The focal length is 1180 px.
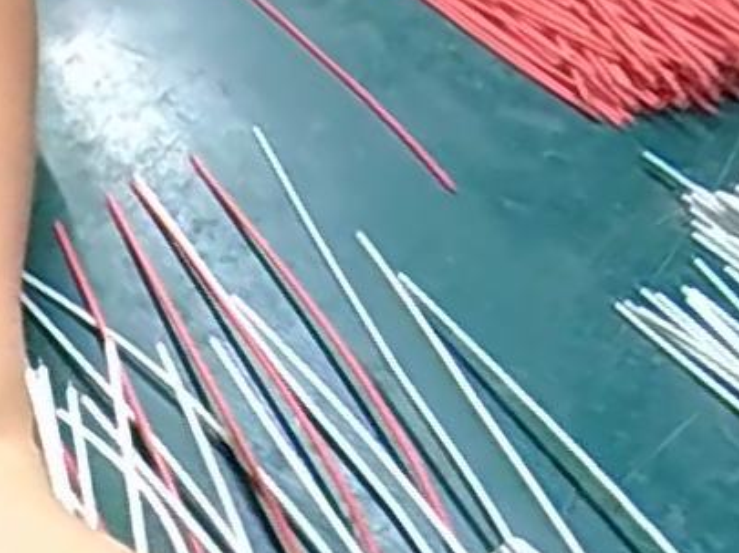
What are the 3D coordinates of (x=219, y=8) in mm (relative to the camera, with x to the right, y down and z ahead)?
(-47, -85, 368)

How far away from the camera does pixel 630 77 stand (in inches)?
12.43

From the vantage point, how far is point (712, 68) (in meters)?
0.315

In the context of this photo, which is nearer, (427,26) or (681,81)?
(681,81)

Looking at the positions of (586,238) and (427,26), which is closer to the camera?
(586,238)

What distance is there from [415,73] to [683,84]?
7.3 cm

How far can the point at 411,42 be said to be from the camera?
1.117 ft

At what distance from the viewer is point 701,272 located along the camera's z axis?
26.3 cm

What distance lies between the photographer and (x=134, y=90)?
34.1 cm

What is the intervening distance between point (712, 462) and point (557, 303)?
0.167 ft

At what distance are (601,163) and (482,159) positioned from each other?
30 mm

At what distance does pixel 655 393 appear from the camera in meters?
0.239

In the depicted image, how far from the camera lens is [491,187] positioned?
0.957 ft

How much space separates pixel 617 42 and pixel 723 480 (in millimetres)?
145

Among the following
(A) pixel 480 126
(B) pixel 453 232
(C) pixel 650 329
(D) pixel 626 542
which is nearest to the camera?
(D) pixel 626 542

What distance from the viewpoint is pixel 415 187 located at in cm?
29.2

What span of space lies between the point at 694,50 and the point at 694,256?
0.255 ft

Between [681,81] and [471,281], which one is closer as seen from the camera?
[471,281]

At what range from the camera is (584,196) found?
0.941 ft

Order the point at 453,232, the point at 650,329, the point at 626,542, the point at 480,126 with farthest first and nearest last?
the point at 480,126 → the point at 453,232 → the point at 650,329 → the point at 626,542

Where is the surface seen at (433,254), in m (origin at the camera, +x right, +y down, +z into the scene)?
(0.015, -0.005, 0.273)

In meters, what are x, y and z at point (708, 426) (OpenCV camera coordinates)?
(0.066, 0.029, 0.232)
